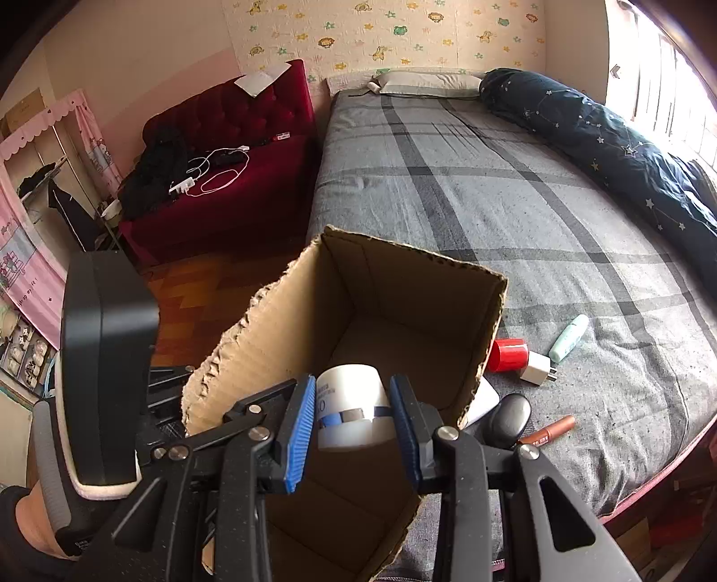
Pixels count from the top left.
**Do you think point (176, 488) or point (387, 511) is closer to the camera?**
point (176, 488)

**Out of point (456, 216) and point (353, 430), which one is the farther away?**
point (456, 216)

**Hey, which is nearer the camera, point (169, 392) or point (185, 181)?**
point (169, 392)

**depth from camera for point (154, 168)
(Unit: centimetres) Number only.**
118.2

